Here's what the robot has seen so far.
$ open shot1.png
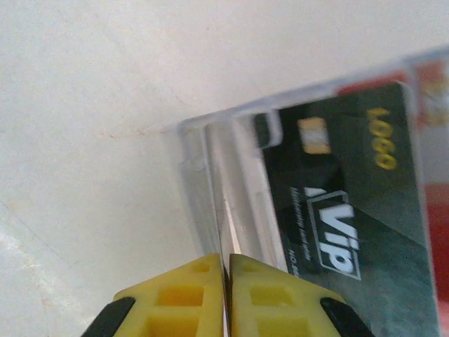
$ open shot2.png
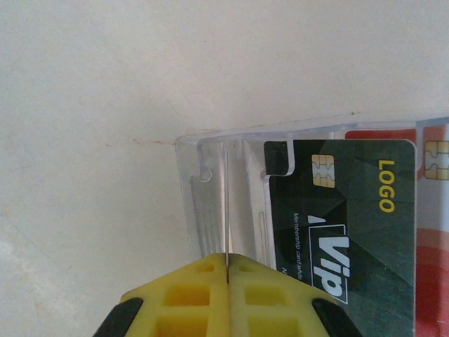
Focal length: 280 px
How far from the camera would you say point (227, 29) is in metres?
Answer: 0.125 meters
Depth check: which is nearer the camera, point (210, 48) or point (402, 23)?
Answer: point (210, 48)
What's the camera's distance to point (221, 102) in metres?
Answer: 0.129 meters
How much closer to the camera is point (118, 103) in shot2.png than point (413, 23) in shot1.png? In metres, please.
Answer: 0.025 meters
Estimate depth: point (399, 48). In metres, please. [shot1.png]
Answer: 0.143 meters
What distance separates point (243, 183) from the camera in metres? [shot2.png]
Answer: 0.133 meters
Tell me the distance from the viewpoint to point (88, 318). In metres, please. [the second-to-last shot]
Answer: 0.127 meters
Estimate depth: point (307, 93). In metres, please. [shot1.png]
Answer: 0.135 meters
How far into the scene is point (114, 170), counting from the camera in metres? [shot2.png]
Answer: 0.122 meters
